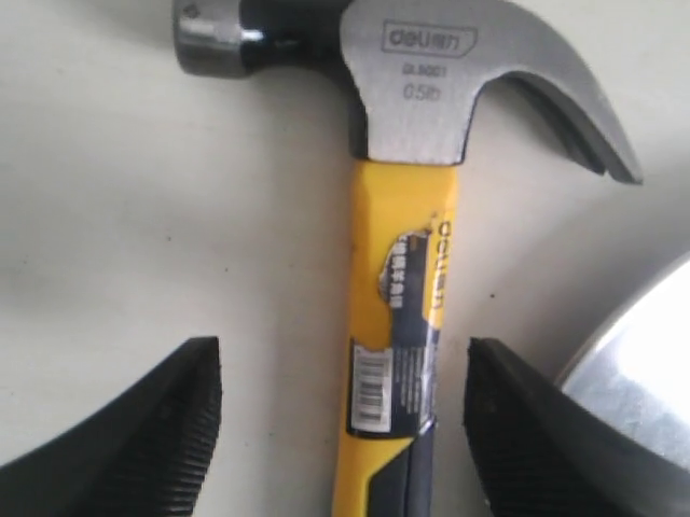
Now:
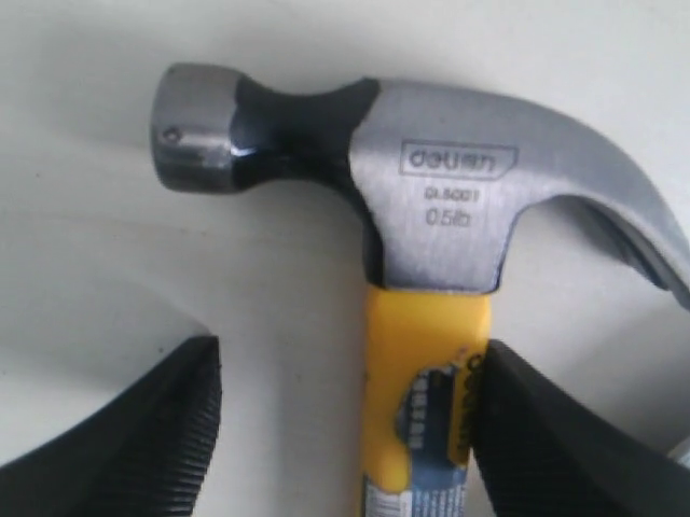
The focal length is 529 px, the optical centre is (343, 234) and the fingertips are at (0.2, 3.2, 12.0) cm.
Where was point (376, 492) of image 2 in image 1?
[362, 351]
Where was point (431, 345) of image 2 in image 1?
[408, 212]
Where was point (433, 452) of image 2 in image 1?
[411, 311]
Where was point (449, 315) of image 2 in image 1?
[422, 184]
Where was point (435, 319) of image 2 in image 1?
[410, 188]
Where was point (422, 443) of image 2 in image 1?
[401, 302]
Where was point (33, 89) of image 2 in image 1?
out of view
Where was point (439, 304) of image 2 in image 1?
[414, 174]
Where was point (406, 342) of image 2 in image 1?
[387, 210]
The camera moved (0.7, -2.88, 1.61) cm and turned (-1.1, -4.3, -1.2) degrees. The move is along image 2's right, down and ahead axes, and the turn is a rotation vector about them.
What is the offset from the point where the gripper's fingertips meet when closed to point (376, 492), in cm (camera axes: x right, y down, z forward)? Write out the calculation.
Same point in image 1: (362, 351)
Lens distortion: small
With the camera's turn undone = (362, 351) rotated by (1.1, 4.3, 1.2) degrees = (399, 342)
Shift in y = 342 - 492 = -150 px
Pixels from centre = 342 - 234 = 108 px
Depth = (focal length * move down - pixels from centre * move ahead) / shift = (529 * (-2.88) - 108 * 1.61) / (-150) = (-1523.52 - 173.88) / (-150) = -1697.4 / (-150) = 11.3 cm
Right of the camera = (x - centre x) * depth / focal length = (376 - 343) * 11.3 / 529 = 0.7 cm
Down from the camera = (y - centre y) * depth / focal length = (492 - 234) * 11.3 / 529 = 5.5 cm
Offset = (right, down, depth) - fingertips = (0.7, 5.5, 11.3) - (0.2, 3.2, 12.0) = (0.5, 2.3, -0.7) cm
Between the fingers? no
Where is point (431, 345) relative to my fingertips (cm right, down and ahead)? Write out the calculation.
Same point in image 1: (408, 212)
Lens distortion: small
With the camera's turn undone = (408, 212) rotated by (1.1, 4.3, 1.2) degrees = (449, 203)
Shift in y = 203 - 345 = -142 px
Pixels from centre = 203 - 234 = -31 px
Depth = (focal length * move down - pixels from centre * move ahead) / shift = (529 * (-2.88) - (-31) * 1.61) / (-142) = (-1523.52 - (-49.91)) / (-142) = -1473.61 / (-142) = 10.4 cm
Right of the camera = (x - centre x) * depth / focal length = (431 - 343) * 10.4 / 529 = 1.7 cm
Down from the camera = (y - centre y) * depth / focal length = (345 - 234) * 10.4 / 529 = 2.2 cm
Offset = (right, down, depth) - fingertips = (1.7, 2.2, 10.4) - (0.2, 3.2, 12.0) = (1.5, -1.0, -1.6) cm
Between the fingers? maybe
